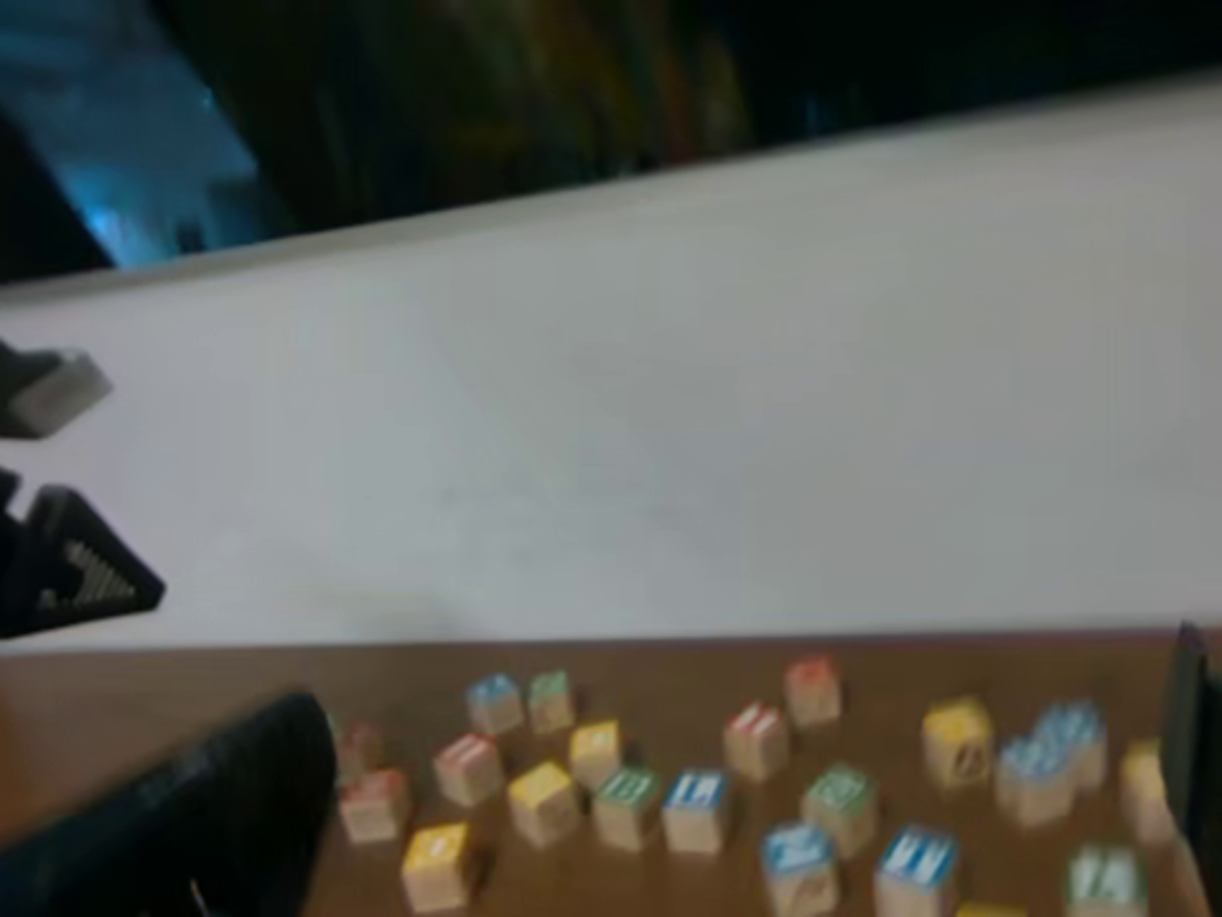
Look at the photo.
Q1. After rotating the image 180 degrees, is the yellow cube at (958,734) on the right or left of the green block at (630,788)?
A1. Left.

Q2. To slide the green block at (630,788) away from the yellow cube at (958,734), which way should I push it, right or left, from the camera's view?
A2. Left.

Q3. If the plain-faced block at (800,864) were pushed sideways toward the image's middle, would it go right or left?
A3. Left.

